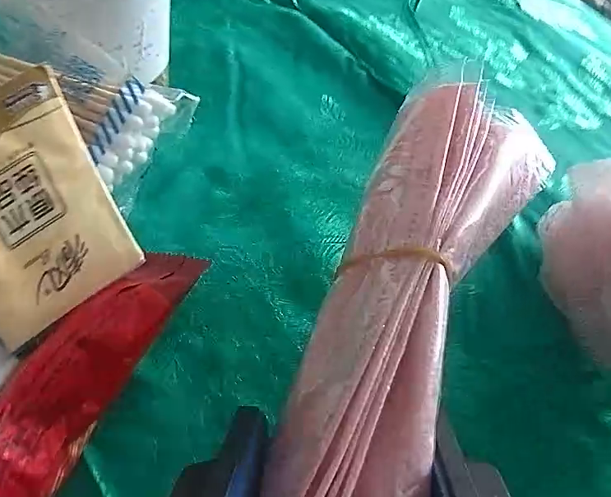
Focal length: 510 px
the spot at [161, 155] vs the spot at [475, 329] closest:
The spot at [475, 329].
the spot at [224, 101] or the spot at [489, 299] farther away:
The spot at [224, 101].
depth of the spot at [462, 95]:
149 mm.
depth at the spot at [387, 44]:
346 mm.
